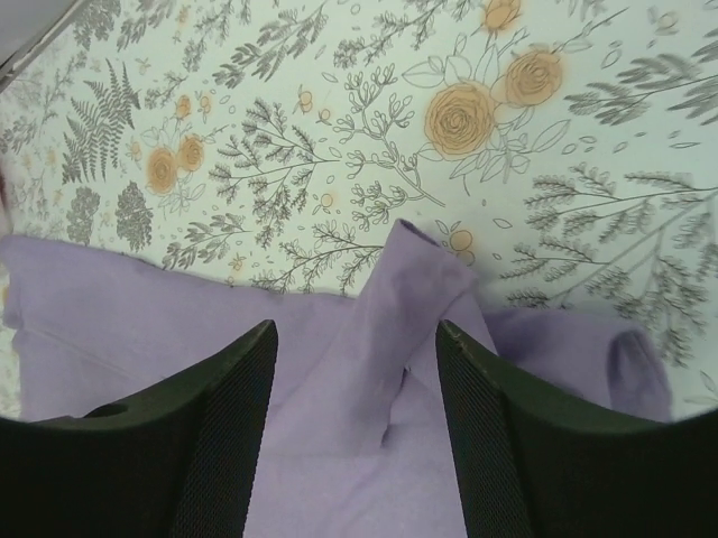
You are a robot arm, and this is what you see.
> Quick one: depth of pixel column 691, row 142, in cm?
18.6
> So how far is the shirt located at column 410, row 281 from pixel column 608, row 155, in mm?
109
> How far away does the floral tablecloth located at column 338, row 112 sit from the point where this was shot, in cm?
27.8
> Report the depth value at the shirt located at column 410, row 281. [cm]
21.5
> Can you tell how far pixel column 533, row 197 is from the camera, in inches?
8.7
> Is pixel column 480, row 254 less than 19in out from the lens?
Yes.
